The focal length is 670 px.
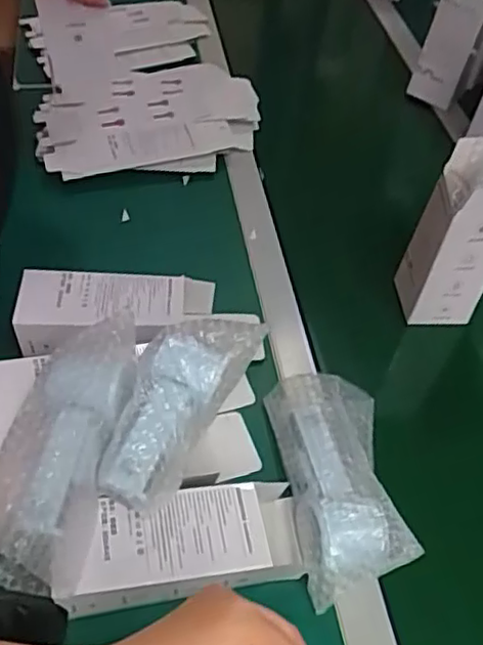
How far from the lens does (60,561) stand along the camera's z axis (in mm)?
452

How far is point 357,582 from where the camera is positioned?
531 millimetres

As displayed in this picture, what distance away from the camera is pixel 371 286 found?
4.133 feet

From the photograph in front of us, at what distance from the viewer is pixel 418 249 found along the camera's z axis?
74.8 centimetres

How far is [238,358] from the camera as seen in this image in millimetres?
552

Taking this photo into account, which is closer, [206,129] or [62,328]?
[62,328]

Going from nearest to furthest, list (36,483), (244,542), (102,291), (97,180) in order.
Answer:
(36,483), (244,542), (102,291), (97,180)

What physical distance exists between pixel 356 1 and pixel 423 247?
2.592 feet

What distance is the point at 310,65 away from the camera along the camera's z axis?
1.472 metres

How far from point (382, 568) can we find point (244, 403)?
20.3 cm

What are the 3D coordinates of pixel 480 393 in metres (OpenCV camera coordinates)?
(0.350, 0.105, 0.998)

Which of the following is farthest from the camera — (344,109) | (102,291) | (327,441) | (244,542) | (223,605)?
(344,109)

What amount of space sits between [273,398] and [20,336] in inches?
9.93

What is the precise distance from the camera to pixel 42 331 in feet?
2.069

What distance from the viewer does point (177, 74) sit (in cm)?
101.2

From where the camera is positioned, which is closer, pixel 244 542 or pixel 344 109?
pixel 244 542

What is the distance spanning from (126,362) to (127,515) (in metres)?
0.120

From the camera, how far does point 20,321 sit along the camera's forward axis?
2.043ft

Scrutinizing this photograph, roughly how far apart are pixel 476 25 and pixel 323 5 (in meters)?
0.526

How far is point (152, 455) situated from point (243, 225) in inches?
16.77

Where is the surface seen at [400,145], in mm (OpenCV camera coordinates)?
(272, -302, 1171)

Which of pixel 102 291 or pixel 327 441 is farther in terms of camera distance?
pixel 102 291

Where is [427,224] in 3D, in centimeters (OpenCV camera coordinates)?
(19.6, -10.3, 72.1)
